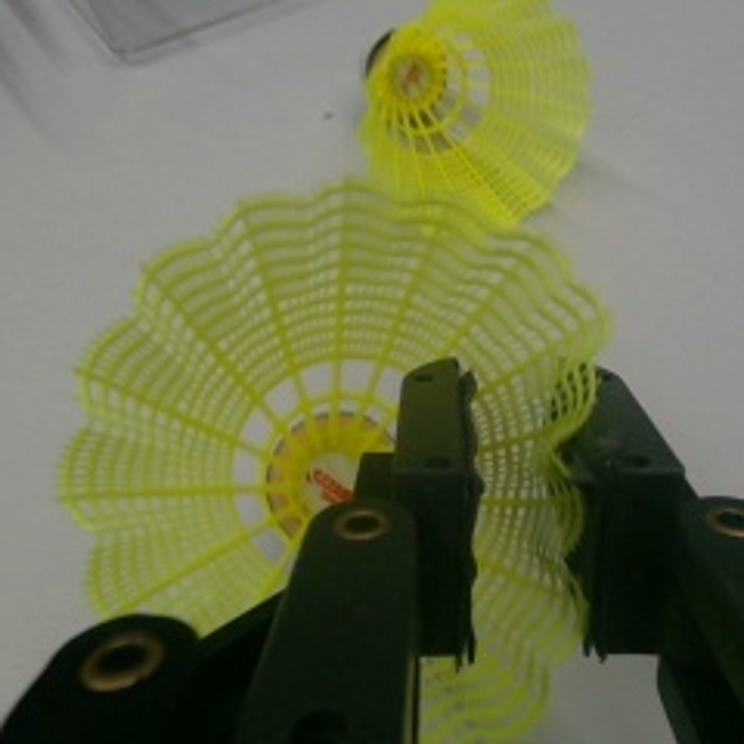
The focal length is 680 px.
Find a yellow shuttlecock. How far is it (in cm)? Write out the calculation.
Location: (478, 79)
Edges: (367, 113), (587, 113)
Size in the image = 587 − 367 = 220 px
Real size ≈ 6.4 cm
Depth = focal length × real size ÷ size in the image = 680 × 6.4 ÷ 220 = 19.8 cm
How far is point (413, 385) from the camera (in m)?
0.100
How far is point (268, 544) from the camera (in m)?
0.133
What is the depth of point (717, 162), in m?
0.214
